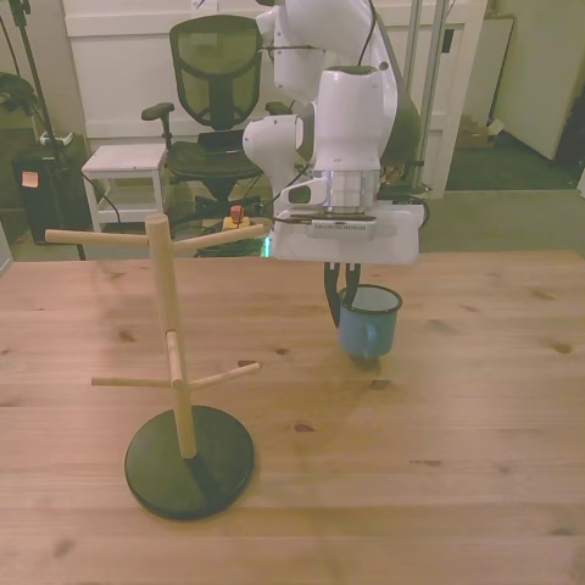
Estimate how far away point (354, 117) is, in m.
0.58
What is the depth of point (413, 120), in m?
0.67
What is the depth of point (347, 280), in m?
0.67
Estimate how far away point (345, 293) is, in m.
0.68
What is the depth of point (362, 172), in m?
0.60
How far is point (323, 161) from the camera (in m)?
0.62
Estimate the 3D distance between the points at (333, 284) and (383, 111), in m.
0.23
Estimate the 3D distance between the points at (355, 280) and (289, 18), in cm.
43.5
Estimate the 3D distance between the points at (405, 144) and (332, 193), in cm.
15.4
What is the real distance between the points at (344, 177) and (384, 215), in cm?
7.6
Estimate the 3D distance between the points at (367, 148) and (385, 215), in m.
0.09
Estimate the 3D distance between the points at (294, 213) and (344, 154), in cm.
10.1
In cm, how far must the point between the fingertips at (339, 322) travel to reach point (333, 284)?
6.1
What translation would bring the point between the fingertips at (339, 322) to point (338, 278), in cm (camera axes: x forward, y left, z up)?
-2.8, 0.8, 6.3
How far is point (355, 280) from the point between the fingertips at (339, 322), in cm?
7.0
